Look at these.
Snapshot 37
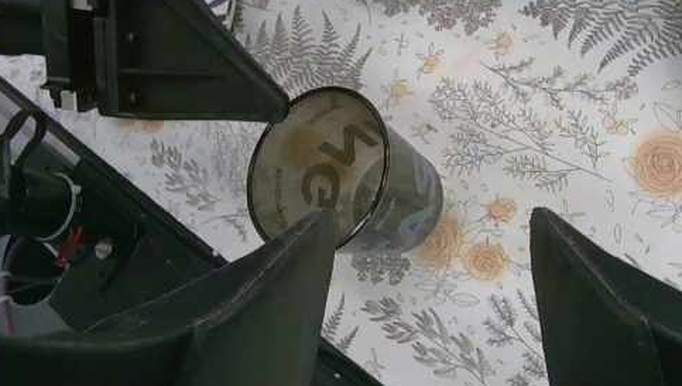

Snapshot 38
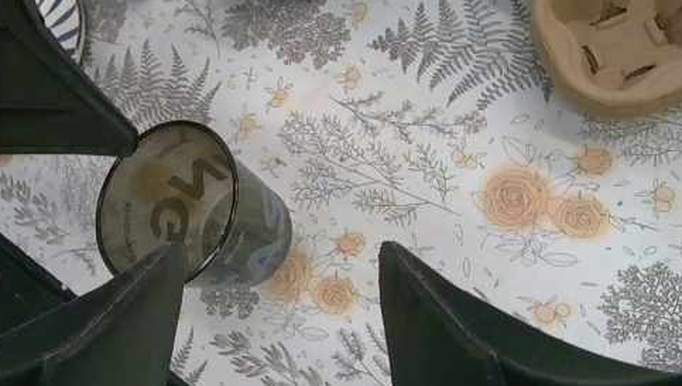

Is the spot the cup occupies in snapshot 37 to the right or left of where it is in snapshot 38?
right
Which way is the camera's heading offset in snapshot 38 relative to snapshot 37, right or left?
right
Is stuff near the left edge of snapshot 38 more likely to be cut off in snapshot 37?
no
